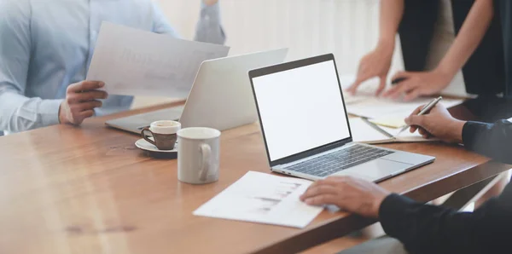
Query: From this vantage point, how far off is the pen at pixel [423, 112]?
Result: The distance between the camera and the pen at pixel [423, 112] comes out to 2.01 m.
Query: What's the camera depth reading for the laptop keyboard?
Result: The depth of the laptop keyboard is 1.82 m.
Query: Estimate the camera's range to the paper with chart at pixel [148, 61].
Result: The paper with chart at pixel [148, 61] has a depth from the camera of 2.01 m.
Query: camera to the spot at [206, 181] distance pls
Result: Along the camera's viewing axis, the spot at [206, 181] is 1.71 m out.
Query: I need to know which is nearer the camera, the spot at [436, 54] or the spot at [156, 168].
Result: Between the spot at [436, 54] and the spot at [156, 168], the one that comes first in depth is the spot at [156, 168].
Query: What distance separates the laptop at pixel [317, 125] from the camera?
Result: The estimated depth of the laptop at pixel [317, 125] from the camera is 1.87 m.
